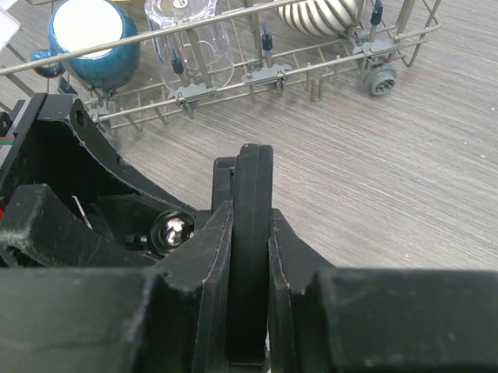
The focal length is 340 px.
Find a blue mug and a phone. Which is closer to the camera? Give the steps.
Blue mug: at (88, 38), depth ~ 31.3 cm
Phone: at (252, 196), depth ~ 10.9 cm
Compare the depths: 10.9 < 31.3
Answer: phone
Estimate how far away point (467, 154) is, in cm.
35.9
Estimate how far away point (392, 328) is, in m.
0.030
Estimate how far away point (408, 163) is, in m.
0.361
